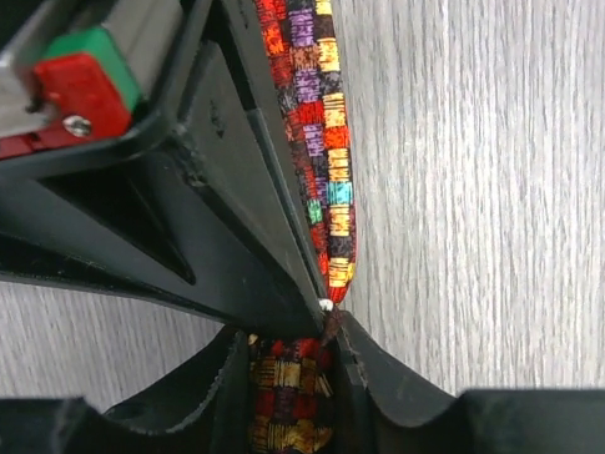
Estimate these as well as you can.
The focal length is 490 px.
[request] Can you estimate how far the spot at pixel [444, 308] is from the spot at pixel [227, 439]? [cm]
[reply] 9 cm
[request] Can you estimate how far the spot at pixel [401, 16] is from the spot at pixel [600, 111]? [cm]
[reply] 6 cm
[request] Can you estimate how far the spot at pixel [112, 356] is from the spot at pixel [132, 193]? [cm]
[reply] 9 cm
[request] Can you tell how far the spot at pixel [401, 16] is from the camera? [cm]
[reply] 14 cm
